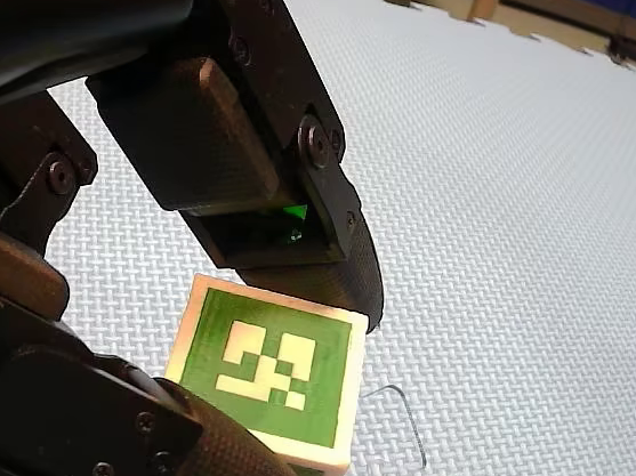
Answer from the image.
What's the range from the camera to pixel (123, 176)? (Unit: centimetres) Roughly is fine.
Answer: ~30 centimetres.
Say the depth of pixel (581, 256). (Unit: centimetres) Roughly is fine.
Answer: ~34 centimetres.
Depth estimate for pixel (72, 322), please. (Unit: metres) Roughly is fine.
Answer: ~0.23 metres.
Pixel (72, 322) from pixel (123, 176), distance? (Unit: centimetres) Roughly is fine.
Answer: ~8 centimetres.
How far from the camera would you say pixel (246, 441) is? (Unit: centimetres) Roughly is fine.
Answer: ~8 centimetres.
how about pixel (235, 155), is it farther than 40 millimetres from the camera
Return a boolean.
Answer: True
